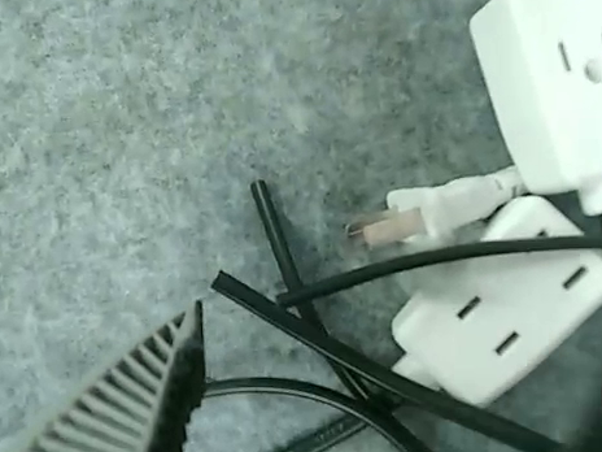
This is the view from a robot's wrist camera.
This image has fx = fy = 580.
- Tell me the distance between the camera and point (x=79, y=129). (in centimeters)
- About 15.7 centimeters
- Is point (x=476, y=14) nearer than 5.9 centimeters to the camera or not?
- No
- How far are point (x=79, y=129) and point (x=476, y=14) from each other in centimeters?
- About 10.6 centimeters
- From where this photo was taken, how far away is point (x=328, y=444) in centimeters?
- About 15.4 centimeters
